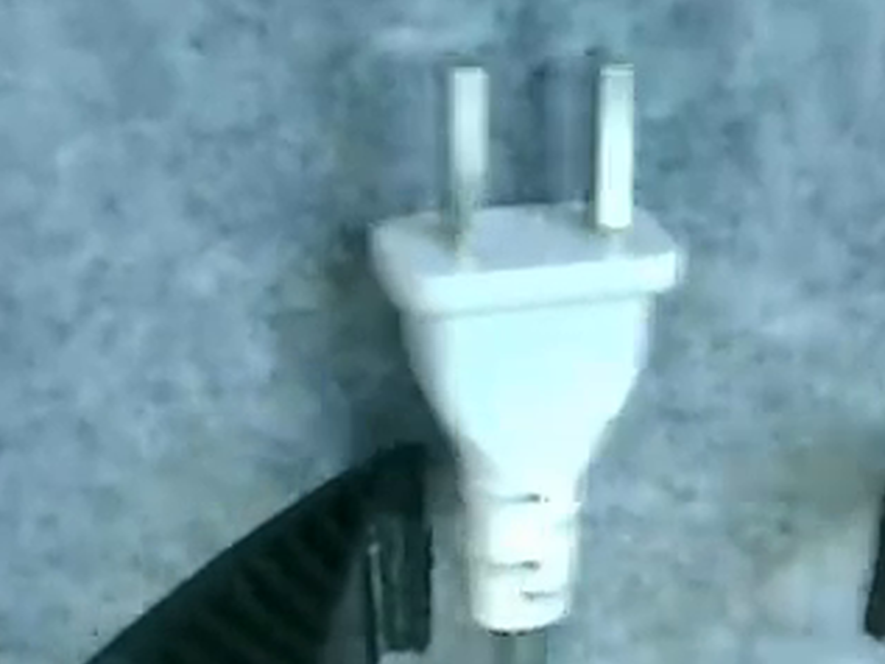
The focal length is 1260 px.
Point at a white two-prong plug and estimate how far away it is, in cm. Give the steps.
Position in the image: (529, 302)
Edges: (414, 369), (651, 306)
Size in pixels = √((651 - 414)² + (369 - 306)²) = 245 px
Real size ≈ 2.3 cm
Depth = focal length · real size / size in pixels = 1260 · 2.3 / 245 = 11.8 cm
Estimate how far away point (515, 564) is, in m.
0.123
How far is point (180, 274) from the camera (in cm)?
11.7
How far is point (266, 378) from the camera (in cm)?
12.1
